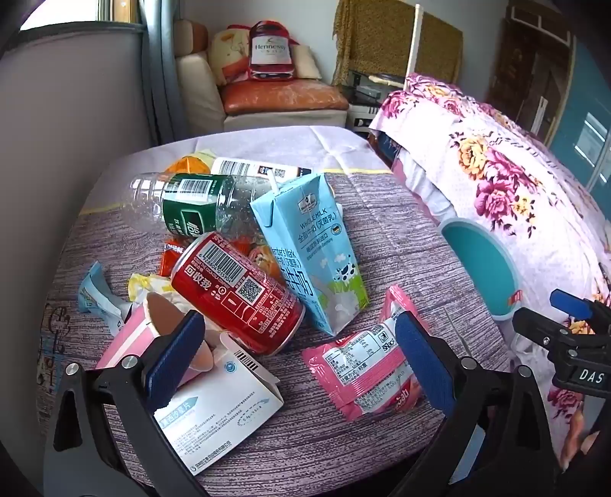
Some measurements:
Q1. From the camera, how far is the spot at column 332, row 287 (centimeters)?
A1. 17.6 cm

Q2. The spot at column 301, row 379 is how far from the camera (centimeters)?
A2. 17.6 cm

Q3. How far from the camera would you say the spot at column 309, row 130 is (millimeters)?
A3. 469 mm

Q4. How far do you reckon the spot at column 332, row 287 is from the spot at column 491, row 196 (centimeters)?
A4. 52.0 cm

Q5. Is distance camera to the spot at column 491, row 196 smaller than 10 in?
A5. No

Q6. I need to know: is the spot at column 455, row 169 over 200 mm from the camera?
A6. Yes

